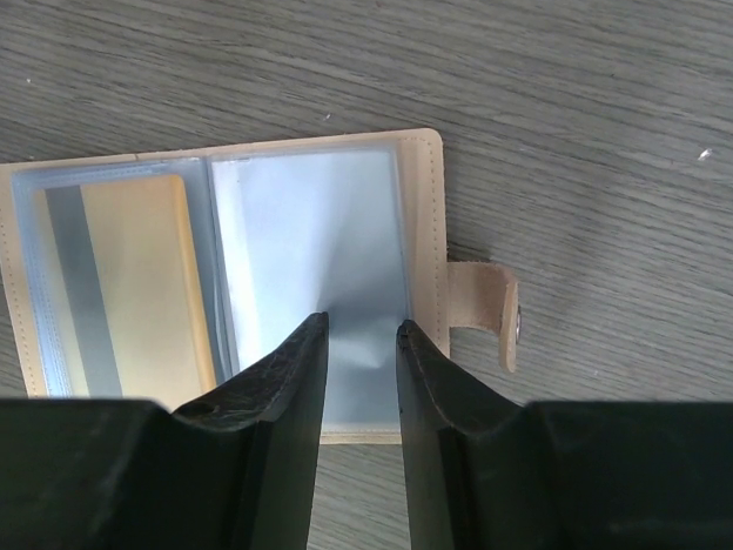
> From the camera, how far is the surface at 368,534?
around 16.9 cm
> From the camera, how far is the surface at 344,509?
around 16.9 cm
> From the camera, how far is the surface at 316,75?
around 14.4 cm
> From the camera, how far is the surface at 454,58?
around 13.7 cm
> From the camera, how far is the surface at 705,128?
around 13.1 cm
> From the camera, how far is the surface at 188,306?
around 15.3 cm
